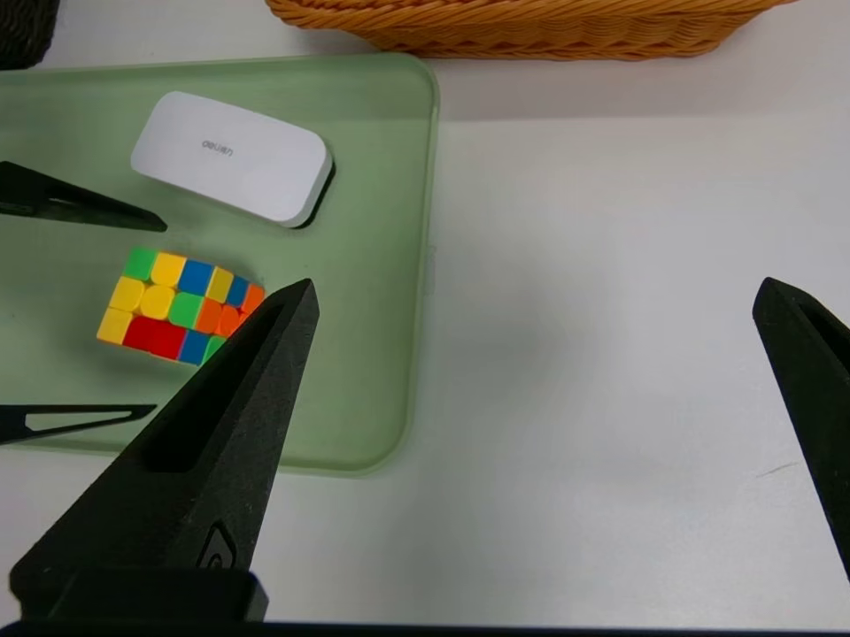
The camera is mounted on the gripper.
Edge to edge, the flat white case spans 6.1 cm.
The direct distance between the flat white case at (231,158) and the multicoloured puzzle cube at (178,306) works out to 10.2 cm.
